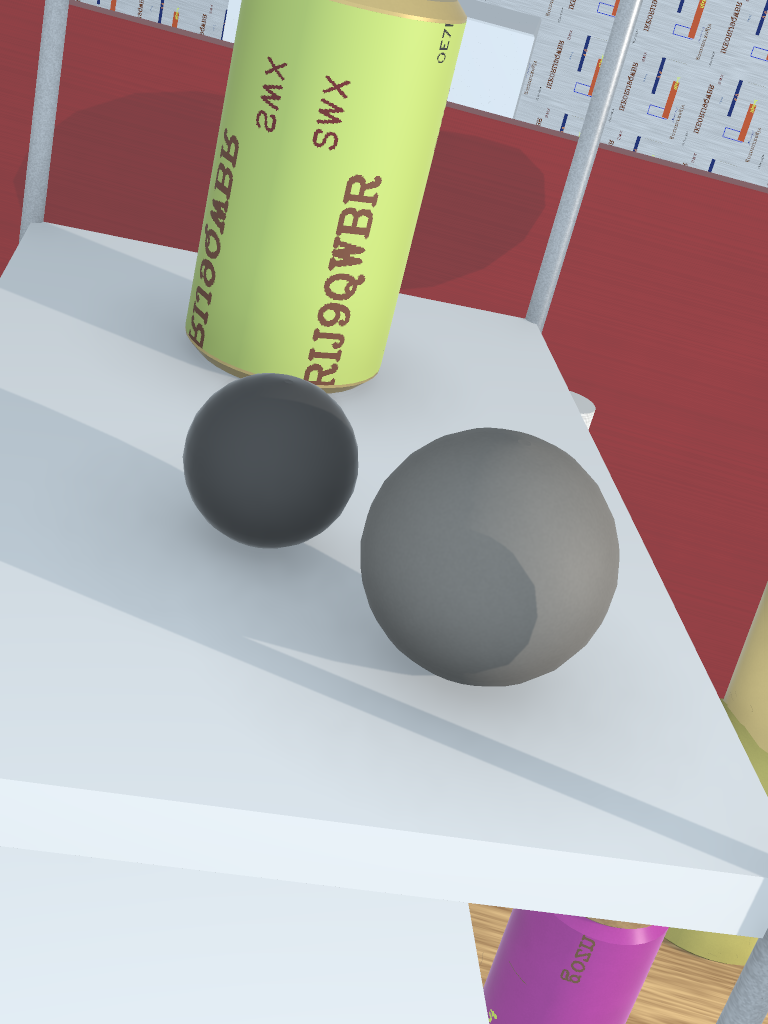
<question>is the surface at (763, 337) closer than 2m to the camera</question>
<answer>Yep</answer>
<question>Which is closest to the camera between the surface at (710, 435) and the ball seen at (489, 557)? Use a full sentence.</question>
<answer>Of the surface at (710, 435) and the ball seen at (489, 557), the camera is closer to the ball seen at (489, 557).</answer>
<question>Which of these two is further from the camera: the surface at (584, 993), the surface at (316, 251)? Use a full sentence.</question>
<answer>Comparing the surface at (584, 993) with the surface at (316, 251), the object at greater depth is the surface at (584, 993).</answer>
